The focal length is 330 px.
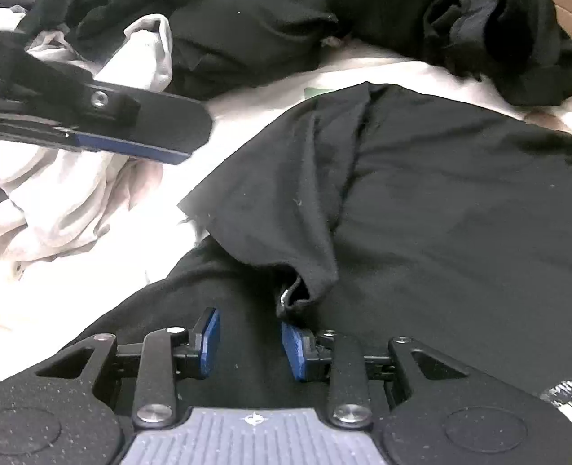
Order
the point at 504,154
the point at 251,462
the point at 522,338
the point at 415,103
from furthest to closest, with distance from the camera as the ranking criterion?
1. the point at 415,103
2. the point at 504,154
3. the point at 522,338
4. the point at 251,462

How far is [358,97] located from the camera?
283 millimetres

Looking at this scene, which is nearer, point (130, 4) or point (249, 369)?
point (249, 369)

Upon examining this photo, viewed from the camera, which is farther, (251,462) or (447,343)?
(447,343)

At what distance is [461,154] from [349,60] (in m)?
0.181

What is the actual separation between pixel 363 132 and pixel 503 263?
0.501 ft

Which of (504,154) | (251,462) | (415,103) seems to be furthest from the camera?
(415,103)

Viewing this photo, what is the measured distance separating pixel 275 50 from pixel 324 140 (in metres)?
0.126

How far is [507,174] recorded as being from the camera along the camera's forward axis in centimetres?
21.1

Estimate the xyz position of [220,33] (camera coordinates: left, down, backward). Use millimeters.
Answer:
(63, -207, -296)

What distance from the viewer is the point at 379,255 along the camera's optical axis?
19.8 cm

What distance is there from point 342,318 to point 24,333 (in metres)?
0.244

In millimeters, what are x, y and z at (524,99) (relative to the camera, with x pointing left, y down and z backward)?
(-226, -122, -233)

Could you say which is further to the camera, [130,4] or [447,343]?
[130,4]

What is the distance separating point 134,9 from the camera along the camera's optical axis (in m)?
0.314

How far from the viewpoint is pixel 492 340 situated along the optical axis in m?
0.155

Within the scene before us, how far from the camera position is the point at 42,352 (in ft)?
0.614

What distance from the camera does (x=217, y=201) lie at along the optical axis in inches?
8.22

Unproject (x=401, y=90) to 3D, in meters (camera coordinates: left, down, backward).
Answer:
(-0.113, -0.136, -0.288)

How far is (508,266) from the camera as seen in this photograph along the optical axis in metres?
0.176

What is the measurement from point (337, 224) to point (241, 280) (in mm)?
73

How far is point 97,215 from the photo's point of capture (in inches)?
10.91

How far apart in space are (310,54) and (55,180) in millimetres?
289
